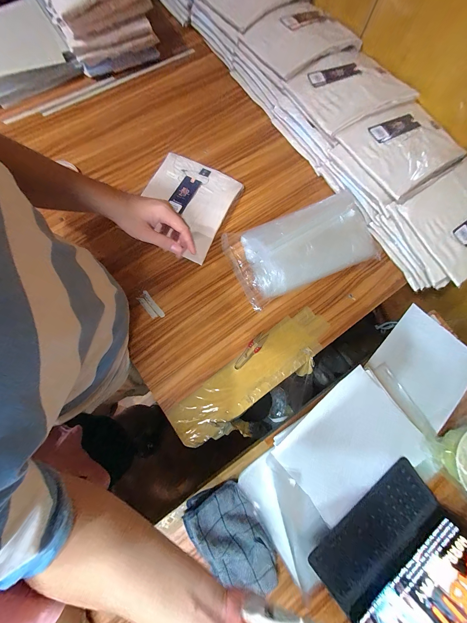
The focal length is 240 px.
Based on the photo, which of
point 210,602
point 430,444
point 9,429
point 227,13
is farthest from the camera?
point 227,13

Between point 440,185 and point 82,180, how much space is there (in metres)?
0.713

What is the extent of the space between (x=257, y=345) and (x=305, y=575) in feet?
1.375

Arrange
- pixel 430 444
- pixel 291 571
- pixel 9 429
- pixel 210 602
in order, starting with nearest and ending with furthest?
pixel 9 429, pixel 210 602, pixel 291 571, pixel 430 444

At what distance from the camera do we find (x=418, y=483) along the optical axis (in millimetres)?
482

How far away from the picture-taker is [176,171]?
612 mm

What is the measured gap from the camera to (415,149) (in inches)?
20.91

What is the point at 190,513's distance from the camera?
1.473 ft

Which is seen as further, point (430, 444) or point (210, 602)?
point (430, 444)

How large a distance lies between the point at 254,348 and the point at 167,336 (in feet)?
0.644

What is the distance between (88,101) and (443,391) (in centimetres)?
117.5

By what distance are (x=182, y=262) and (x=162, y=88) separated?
21.20 inches

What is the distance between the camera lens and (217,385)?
0.523m

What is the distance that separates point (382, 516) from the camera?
460 mm

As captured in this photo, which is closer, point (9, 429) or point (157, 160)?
point (9, 429)

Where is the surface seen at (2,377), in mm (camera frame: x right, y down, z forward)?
(-176, 50, 184)

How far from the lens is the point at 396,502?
18.46 inches

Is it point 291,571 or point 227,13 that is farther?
point 227,13

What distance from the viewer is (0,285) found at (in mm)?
199

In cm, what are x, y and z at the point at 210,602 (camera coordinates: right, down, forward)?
(-2.6, 33.4, 27.8)

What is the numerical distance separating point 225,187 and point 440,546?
0.852m

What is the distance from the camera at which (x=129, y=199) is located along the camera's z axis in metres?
0.384

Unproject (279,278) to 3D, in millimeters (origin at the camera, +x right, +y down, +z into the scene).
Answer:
(95, -68, 504)
